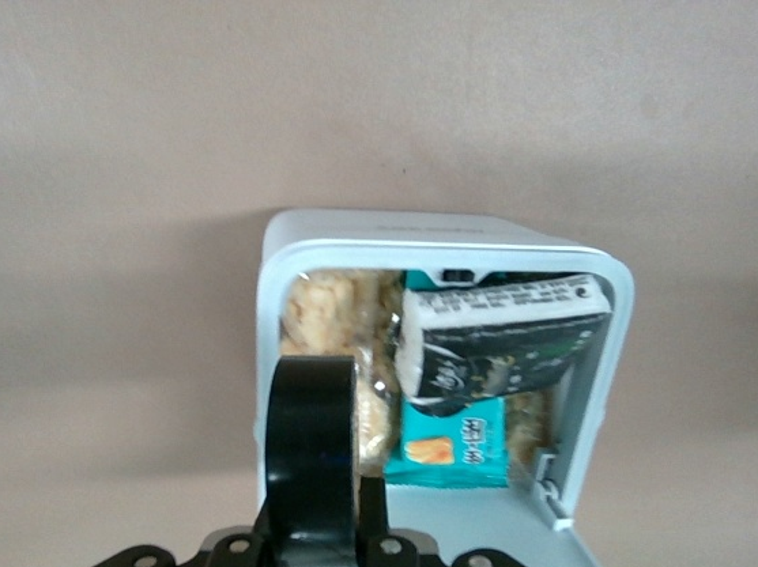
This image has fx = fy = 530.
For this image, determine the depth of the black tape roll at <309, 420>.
Somewhere near 12.8 cm.
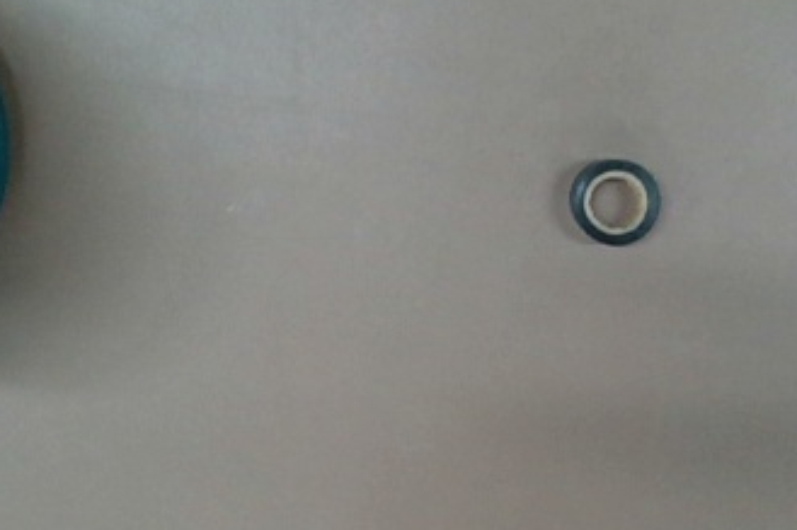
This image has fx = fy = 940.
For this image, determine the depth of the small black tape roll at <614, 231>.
Somewhere near 58.1 cm.
